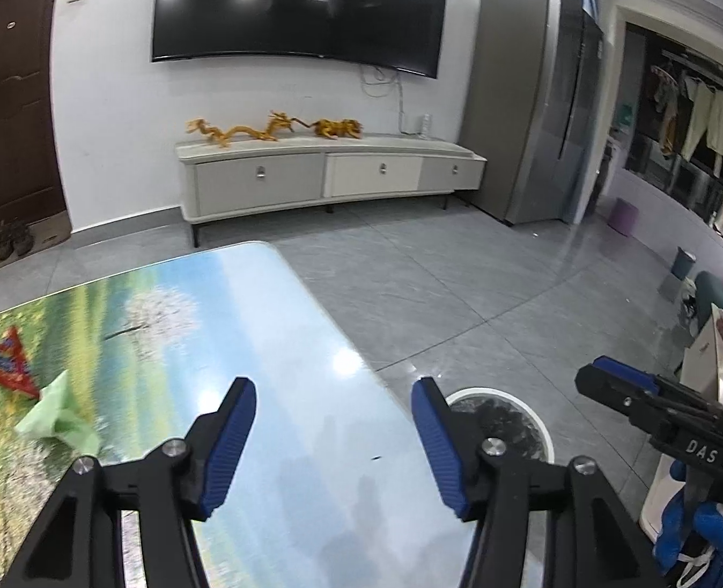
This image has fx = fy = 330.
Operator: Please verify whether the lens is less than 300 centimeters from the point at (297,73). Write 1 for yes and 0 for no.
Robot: 1
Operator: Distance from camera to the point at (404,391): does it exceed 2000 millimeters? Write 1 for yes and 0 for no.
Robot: 0
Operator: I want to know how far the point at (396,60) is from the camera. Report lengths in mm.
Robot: Approximately 1475 millimeters.
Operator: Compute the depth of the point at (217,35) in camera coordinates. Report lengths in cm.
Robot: Approximately 96.5 centimeters.
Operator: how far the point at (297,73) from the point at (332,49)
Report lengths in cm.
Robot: Approximately 21.1 centimeters.
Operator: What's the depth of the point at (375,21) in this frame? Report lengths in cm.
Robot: Approximately 127.2 centimeters.
